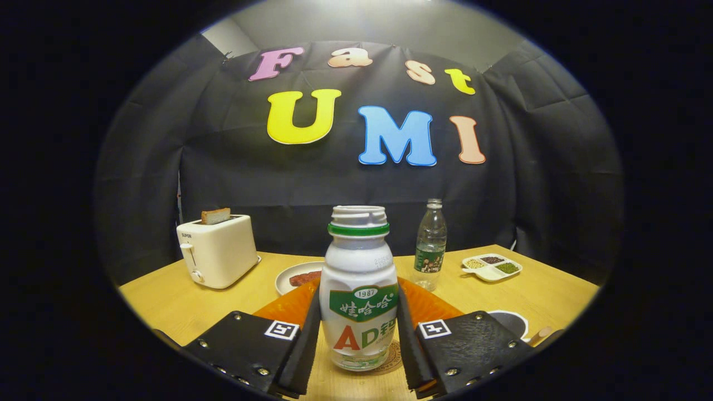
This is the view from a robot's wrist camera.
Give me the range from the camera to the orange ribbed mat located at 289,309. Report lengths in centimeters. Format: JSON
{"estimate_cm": 8.6}
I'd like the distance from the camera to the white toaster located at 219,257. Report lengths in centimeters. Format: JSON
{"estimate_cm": 26.4}
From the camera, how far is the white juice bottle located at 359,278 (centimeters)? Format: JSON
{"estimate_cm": 9.3}
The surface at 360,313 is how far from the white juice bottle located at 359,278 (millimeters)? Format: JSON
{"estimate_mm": 26}
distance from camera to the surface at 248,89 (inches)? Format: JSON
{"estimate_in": 21.4}
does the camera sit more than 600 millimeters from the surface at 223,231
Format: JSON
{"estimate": false}
